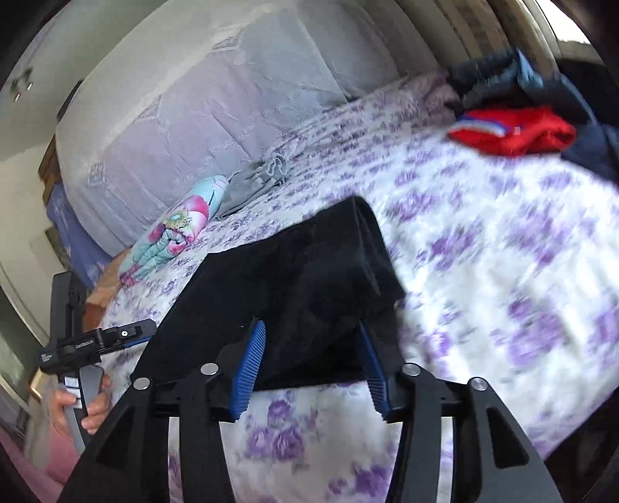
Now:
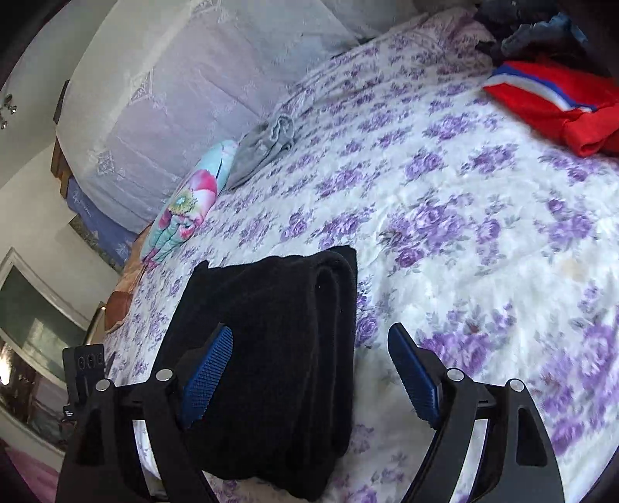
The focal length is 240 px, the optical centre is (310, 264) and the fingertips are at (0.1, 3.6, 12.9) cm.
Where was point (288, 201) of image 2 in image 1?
[296, 209]
